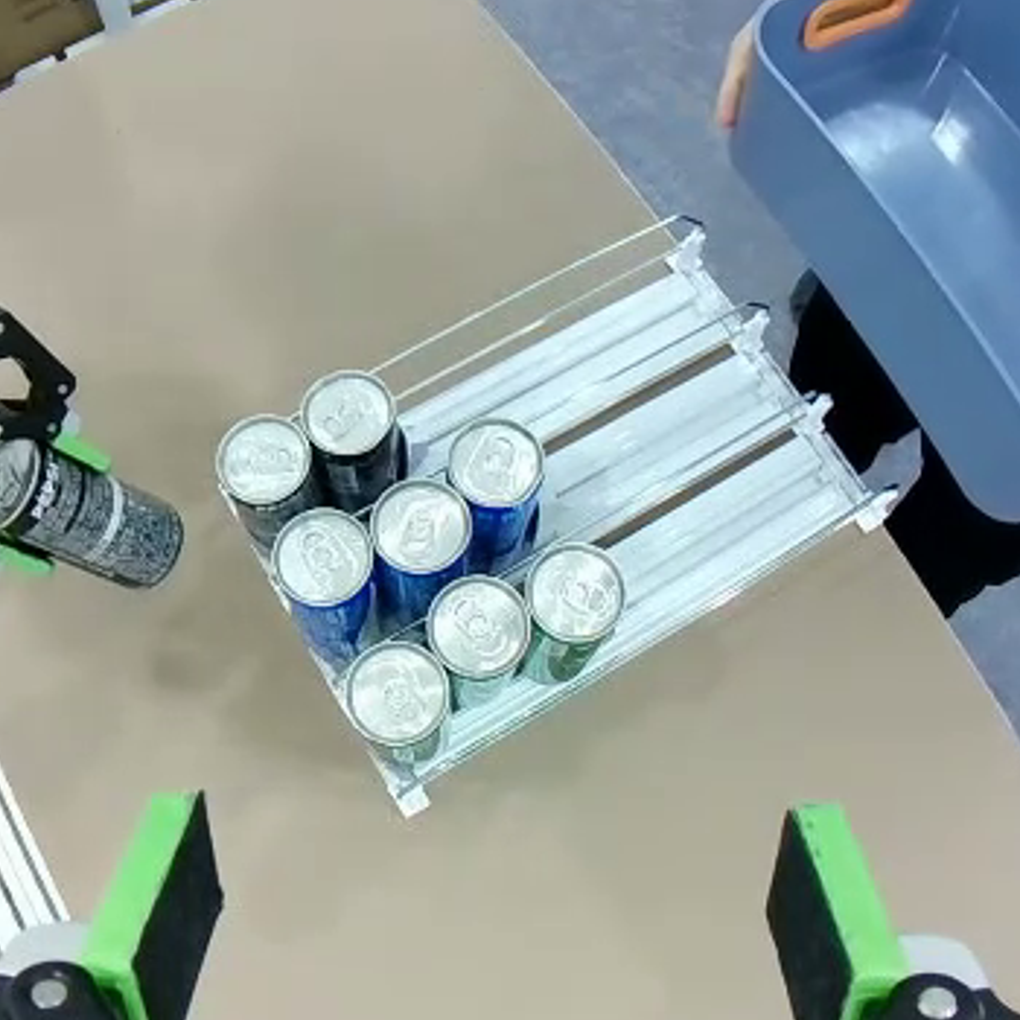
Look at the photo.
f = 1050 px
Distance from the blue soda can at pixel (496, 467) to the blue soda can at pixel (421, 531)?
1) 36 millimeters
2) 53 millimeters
2)

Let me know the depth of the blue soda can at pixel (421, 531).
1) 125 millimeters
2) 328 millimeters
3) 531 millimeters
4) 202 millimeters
3)

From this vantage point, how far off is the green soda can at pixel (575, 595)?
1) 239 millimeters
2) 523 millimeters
2)

